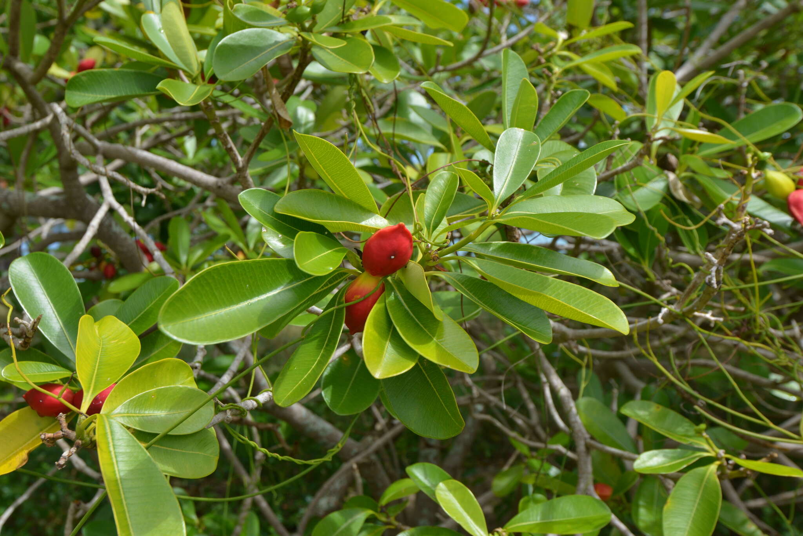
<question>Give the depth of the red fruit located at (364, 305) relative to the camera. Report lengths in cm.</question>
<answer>Roughly 40.8 centimeters.</answer>
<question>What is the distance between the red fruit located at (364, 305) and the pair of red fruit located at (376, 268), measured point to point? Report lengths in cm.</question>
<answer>Roughly 2.8 centimeters.</answer>
